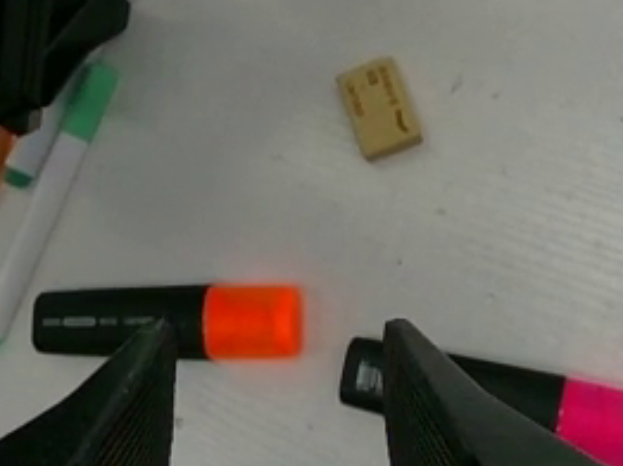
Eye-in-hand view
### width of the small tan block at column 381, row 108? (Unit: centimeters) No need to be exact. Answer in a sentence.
From the image, the width of the small tan block at column 381, row 108 is estimated at 2 cm.

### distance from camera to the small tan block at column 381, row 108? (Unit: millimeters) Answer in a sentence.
Measured from the camera, the small tan block at column 381, row 108 is 334 mm away.

